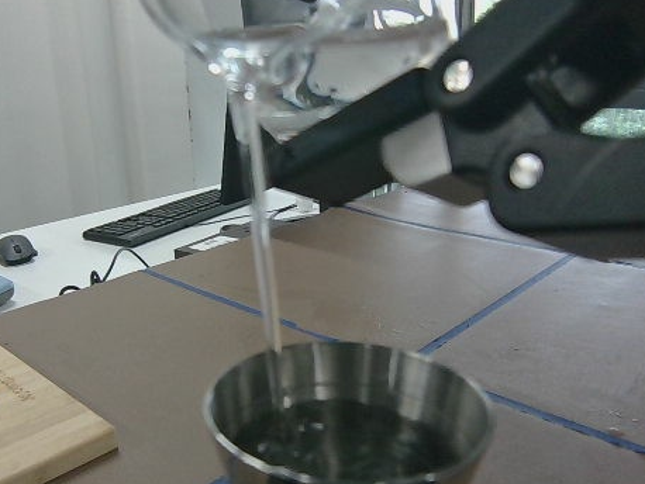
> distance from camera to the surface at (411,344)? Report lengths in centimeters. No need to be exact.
63 cm.
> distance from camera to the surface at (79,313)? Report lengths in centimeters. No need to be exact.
70 cm.
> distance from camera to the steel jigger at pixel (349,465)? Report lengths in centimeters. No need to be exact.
15 cm.
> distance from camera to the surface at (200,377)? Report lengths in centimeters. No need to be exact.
56 cm.
